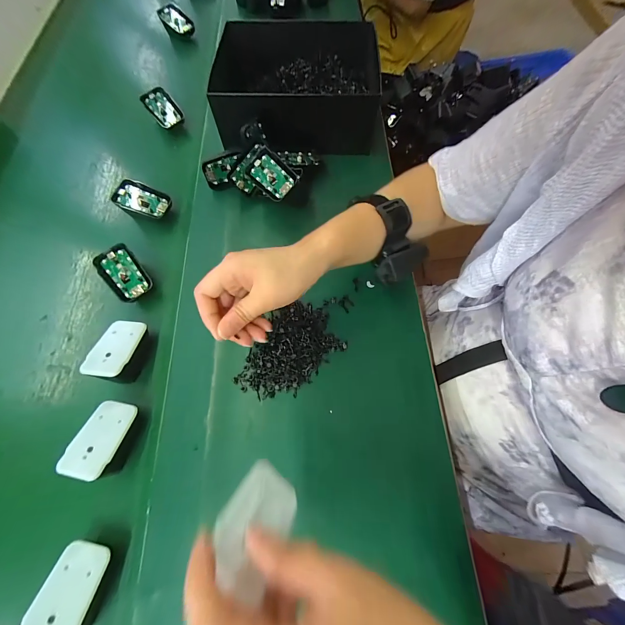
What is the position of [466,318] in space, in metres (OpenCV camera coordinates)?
(0.193, 0.007, 0.355)

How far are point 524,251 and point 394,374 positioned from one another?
16.7 cm

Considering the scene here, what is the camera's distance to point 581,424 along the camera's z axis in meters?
0.185

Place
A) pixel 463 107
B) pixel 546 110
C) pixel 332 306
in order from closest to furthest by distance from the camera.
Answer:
pixel 546 110, pixel 332 306, pixel 463 107

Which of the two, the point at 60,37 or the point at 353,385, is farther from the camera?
the point at 60,37

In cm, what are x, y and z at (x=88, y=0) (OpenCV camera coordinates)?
(-63.0, -87.8, 79.7)

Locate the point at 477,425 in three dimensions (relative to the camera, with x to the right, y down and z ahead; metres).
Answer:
(0.183, 0.125, 0.314)

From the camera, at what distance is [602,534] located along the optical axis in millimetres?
204

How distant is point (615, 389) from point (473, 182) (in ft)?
0.656

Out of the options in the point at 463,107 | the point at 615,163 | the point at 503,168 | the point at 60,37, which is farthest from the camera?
the point at 60,37

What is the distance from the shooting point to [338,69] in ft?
1.517

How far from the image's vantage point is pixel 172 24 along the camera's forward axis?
1.841 feet

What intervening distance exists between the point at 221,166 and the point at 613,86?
393mm

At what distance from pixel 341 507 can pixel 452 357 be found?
20.8cm

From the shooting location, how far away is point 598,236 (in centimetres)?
17.7

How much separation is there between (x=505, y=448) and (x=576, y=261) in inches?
8.25

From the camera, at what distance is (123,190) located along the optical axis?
15.14 inches

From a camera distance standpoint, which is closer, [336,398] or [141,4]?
[336,398]

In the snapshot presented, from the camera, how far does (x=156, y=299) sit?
0.372 m

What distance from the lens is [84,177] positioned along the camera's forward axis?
1265 mm

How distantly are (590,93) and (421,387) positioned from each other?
0.258 meters

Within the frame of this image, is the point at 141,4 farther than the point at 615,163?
Yes

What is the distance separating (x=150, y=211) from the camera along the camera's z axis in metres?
0.389
